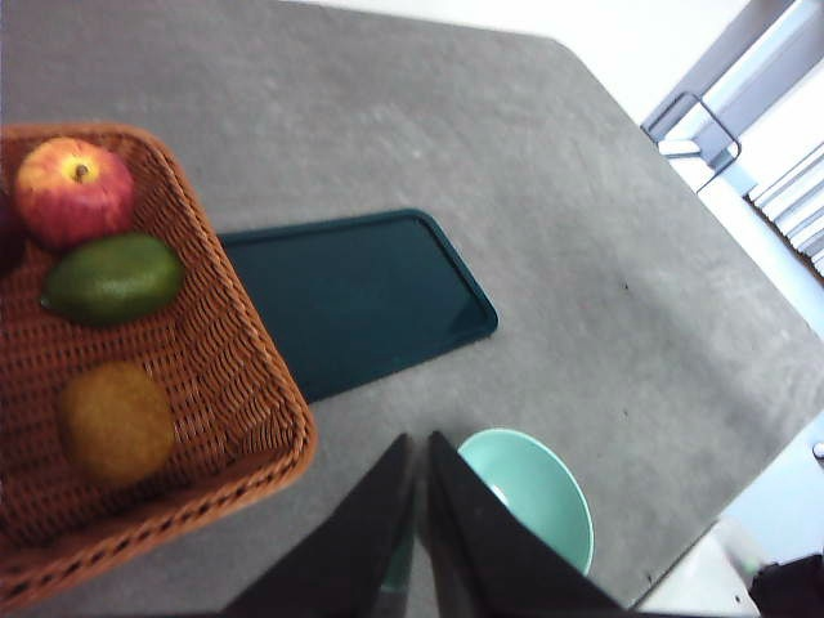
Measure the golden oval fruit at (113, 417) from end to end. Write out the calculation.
True size: about 6.9 cm
Opposite edges: (94, 369), (140, 482)
Size in the image = sqrt((140 - 94)^2 + (482 - 369)^2) = 122 px
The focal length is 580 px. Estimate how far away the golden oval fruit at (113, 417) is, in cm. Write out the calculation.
Distance = focal length * true size / size in the image = 580 * 6.9 / 122 = 32.8 cm
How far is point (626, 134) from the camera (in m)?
1.00
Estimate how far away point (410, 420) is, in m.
0.47
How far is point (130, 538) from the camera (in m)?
0.28
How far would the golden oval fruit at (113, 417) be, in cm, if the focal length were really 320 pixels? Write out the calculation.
Distance = focal length * true size / size in the image = 320 * 6.9 / 122 = 18.1 cm
